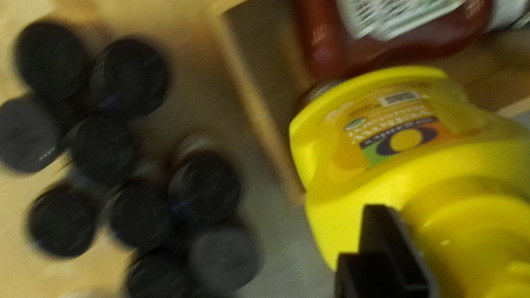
### Tallying items from right to left across the image, does the black-lidded jar seen at (64,211) get tallied before the ketchup seen at (393,10)?
a) no b) yes
a

### If the black-lidded jar seen at (64,211) slid into the ketchup seen at (393,10), which way would the ketchup seen at (393,10) get knocked from the camera's view, right or left?
a) left b) right
b

